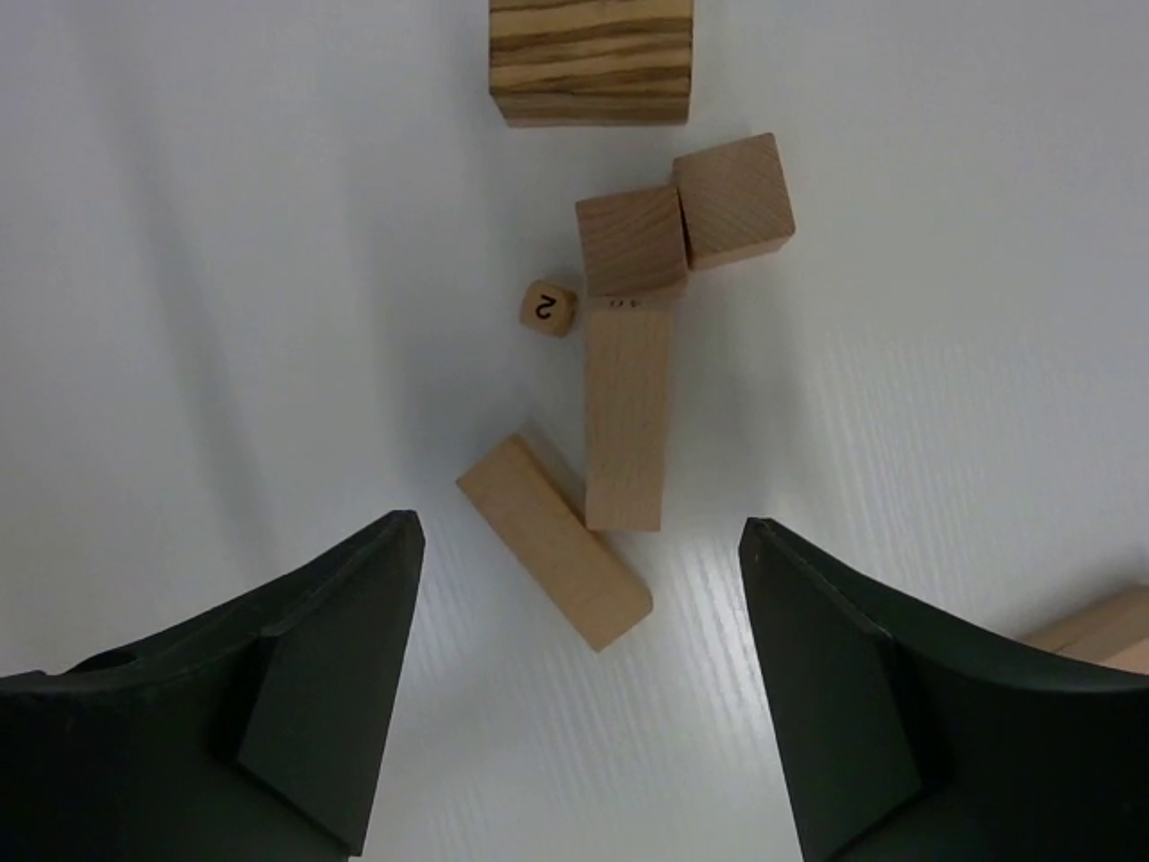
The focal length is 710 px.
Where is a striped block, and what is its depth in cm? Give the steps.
Location: (587, 63)
Endpoints: (489, 63), (692, 63)
Apparent size = 692 - 489 = 203 px
Real size ~ 5.8 cm
Depth = focal length * real size / apparent size = 710 * 5.8 / 203 = 20.3 cm
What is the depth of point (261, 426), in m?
0.249
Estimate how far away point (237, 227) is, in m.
0.243
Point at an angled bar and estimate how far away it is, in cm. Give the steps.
Location: (552, 539)
Endpoints: (485, 459), (628, 628)
Apparent size = sqrt((628 - 485)**2 + (628 - 459)**2) = 221 px
Real size ~ 7.2 cm
Depth = focal length * real size / apparent size = 710 * 7.2 / 221 = 23.1 cm
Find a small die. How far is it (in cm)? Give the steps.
Location: (552, 307)
Endpoints: (523, 300), (574, 317)
Apparent size = sqrt((574 - 523)**2 + (317 - 300)**2) = 54 px
Real size ~ 1.7 cm
Depth = focal length * real size / apparent size = 710 * 1.7 / 54 = 22.4 cm
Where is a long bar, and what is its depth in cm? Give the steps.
Location: (629, 412)
Endpoints: (586, 414), (668, 414)
Apparent size = 668 - 586 = 82 px
Real size ~ 2.4 cm
Depth = focal length * real size / apparent size = 710 * 2.4 / 82 = 20.8 cm
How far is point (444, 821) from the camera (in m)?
0.255
